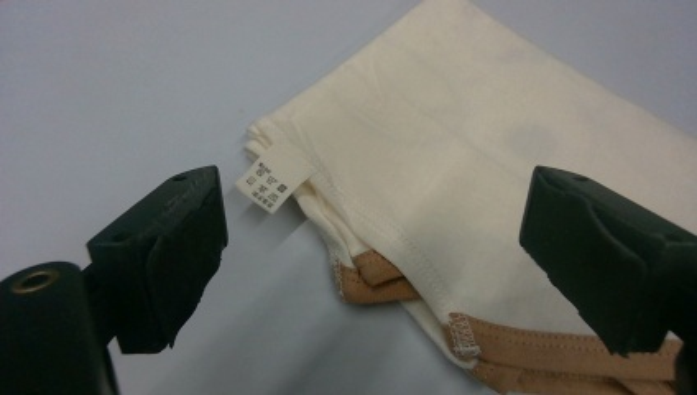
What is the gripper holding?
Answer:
Nothing; it's open
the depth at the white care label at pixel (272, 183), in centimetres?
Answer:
approx. 13.2 centimetres
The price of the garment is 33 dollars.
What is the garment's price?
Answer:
The garment's price is 33 dollars.
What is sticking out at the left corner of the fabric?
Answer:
A small white printed tag
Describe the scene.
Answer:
A folded cream cloth item with brown trim lies on a plain pale surface. A small white printed tag sticks out from its left corner. Dark gripper fingers are visible at the left and right of the view.
